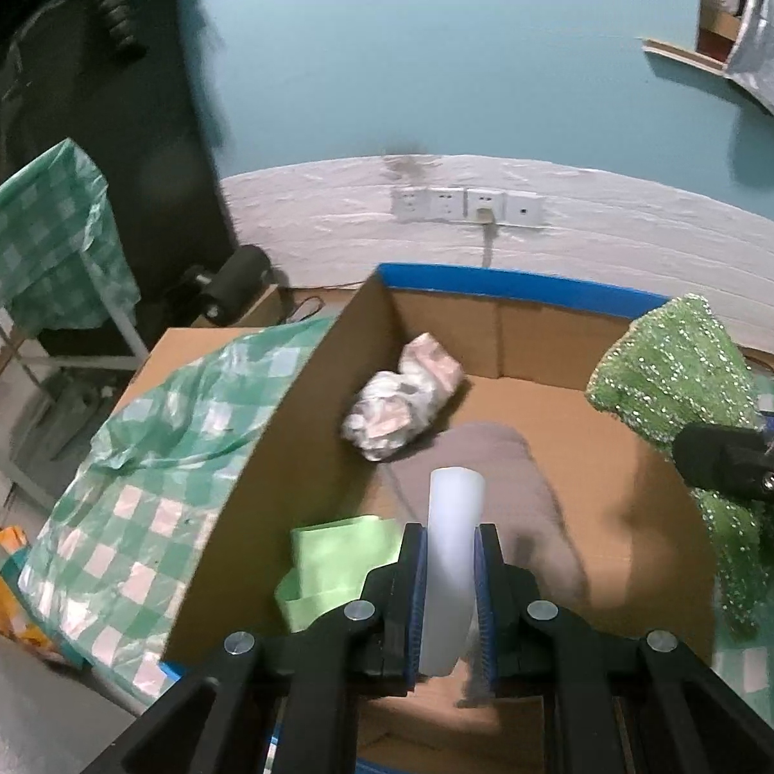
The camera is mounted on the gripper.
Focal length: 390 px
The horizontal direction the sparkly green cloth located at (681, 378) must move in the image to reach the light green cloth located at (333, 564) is left.
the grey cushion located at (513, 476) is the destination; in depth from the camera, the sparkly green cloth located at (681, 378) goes farther
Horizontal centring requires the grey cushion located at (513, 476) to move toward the left.
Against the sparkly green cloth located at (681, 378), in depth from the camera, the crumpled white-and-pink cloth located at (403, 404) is farther.
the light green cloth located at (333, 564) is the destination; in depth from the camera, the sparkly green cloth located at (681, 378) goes farther
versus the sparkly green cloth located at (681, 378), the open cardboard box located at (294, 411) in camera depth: farther
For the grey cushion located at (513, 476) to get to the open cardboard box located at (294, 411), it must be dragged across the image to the left.
